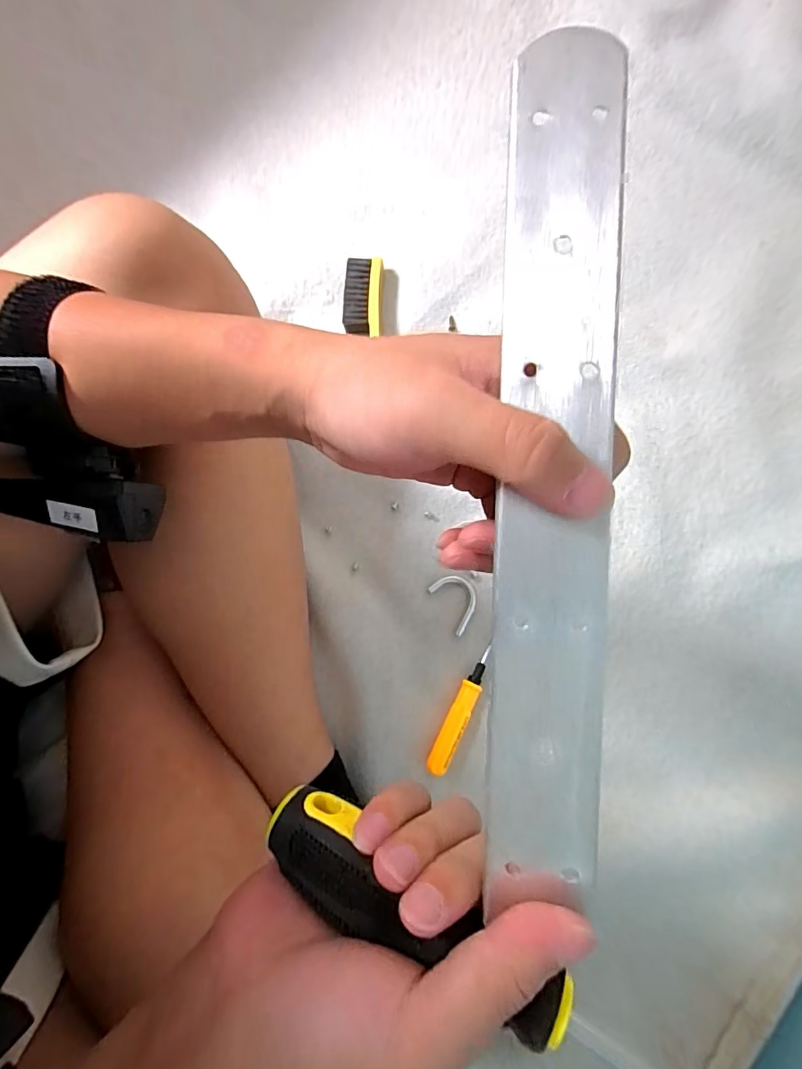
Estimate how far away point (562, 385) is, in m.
0.14
